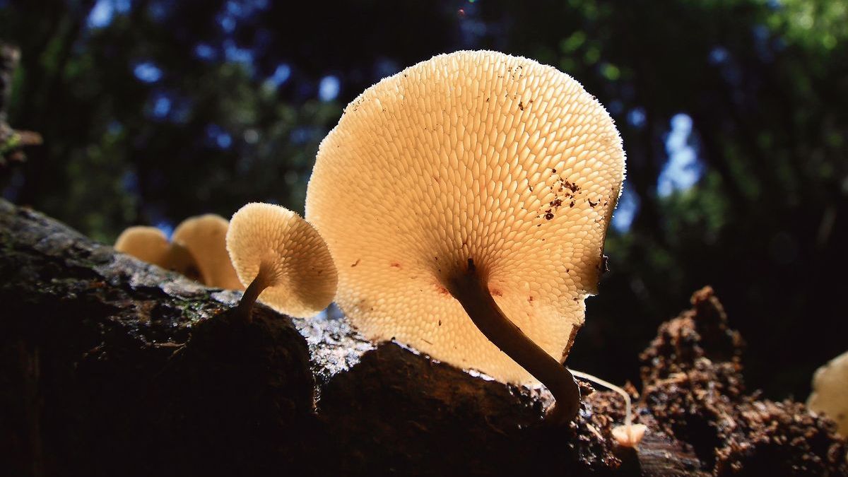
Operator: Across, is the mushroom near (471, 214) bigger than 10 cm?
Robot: No
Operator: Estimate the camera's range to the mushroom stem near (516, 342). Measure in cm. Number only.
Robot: 9.7
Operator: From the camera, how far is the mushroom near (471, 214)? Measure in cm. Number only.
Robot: 10.3
